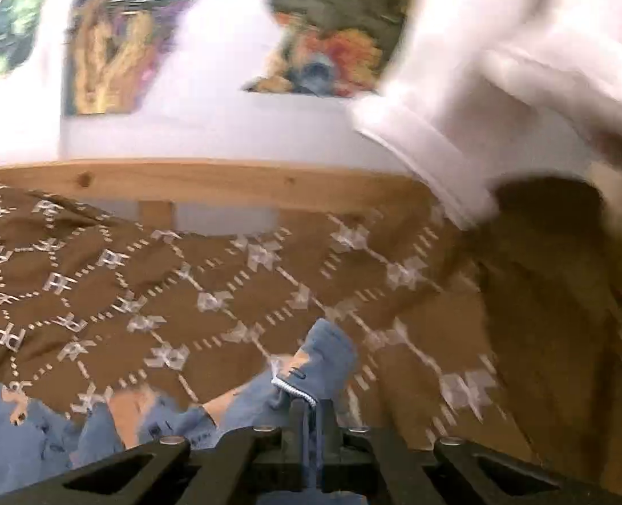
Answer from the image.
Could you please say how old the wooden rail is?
I'm sorry, but the rail's age can't be told from this photo.
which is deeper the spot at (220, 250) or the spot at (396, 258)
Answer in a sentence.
The spot at (220, 250) sits farther back.
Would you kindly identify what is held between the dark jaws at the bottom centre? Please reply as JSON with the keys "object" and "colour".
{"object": "piece of fabric", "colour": "blue"}
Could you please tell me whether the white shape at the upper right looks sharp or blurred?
Blurred, apparently by motion
